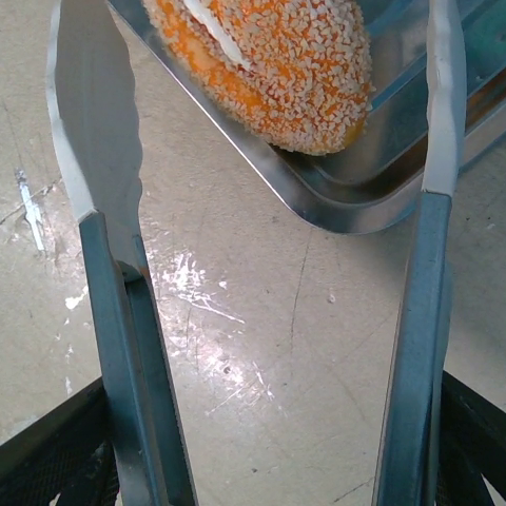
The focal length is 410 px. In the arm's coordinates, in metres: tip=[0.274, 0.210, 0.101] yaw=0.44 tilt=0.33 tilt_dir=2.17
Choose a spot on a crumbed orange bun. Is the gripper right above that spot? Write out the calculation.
Crumbed orange bun: pixel (289, 63)
Going straight down, the gripper lands at: (286, 289)
Gap right in the picture ≈ 0.003 m
Gap up in the picture ≈ 0.084 m
Picture right, in the arm's axes = (cos(yaw), sin(yaw)) = (cos(0.44), sin(0.44)) = (0.905, 0.426)
Picture up, in the arm's axes = (-sin(yaw), cos(yaw)) = (-0.426, 0.905)
Move = gap right × picture right + gap up × picture up = 0.003 × (0.905, 0.426) + 0.084 × (-0.426, 0.905) = (-0.033, 0.077) m
Target = tip + move = (0.274, 0.210) + (-0.033, 0.077) = (0.241, 0.287) m
Length of the move = √((-0.033)² + 0.077²) = 0.084 m
Lined up (within 0.02 m)? 0.084 ≥ 0.02, so no
